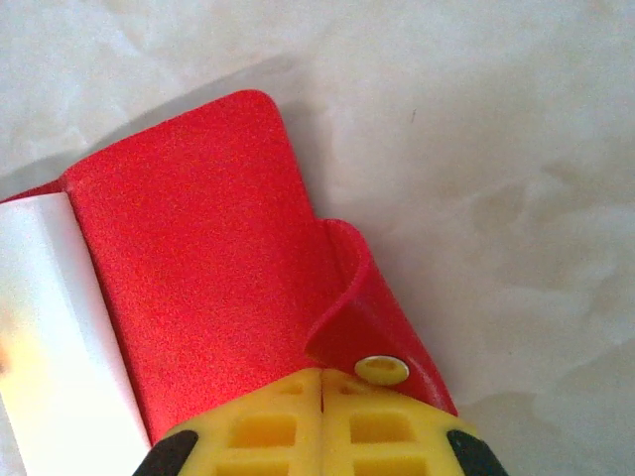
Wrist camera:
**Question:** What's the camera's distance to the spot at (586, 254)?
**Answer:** approx. 6.7 cm

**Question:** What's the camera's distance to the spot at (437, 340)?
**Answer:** approx. 8.1 cm

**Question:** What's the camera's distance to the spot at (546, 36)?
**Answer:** approx. 6.3 cm

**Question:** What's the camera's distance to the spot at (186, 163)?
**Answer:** approx. 9.4 cm

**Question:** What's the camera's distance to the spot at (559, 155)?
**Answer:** approx. 6.5 cm

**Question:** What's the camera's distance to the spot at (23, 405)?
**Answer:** approx. 12.3 cm

